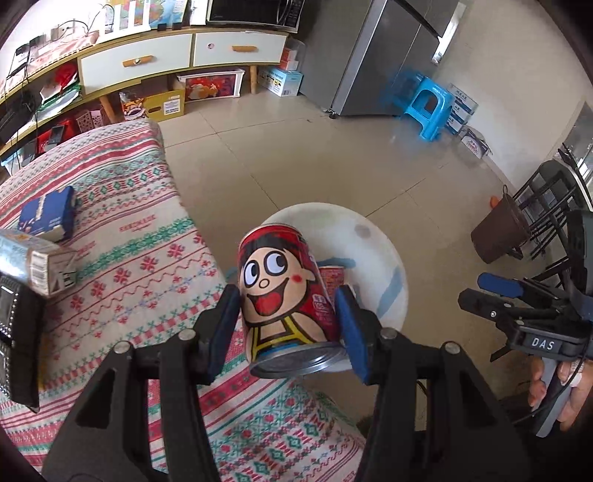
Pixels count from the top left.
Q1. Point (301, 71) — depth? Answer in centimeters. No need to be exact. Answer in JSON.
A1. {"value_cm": 108}

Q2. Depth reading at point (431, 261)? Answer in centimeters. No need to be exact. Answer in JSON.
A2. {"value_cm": 70}

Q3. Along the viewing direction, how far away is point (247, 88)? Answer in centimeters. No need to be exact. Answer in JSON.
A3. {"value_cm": 107}

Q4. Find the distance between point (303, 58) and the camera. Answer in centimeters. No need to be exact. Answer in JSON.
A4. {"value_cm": 101}

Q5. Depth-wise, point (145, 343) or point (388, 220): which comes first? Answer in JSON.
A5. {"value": "point (145, 343)"}

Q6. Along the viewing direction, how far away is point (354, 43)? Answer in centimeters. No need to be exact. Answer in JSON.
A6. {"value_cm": 75}

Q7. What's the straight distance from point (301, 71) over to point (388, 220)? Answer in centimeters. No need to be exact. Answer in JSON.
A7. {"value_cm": 99}

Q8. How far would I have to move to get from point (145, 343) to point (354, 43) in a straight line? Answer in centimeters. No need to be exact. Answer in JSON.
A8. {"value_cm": 123}

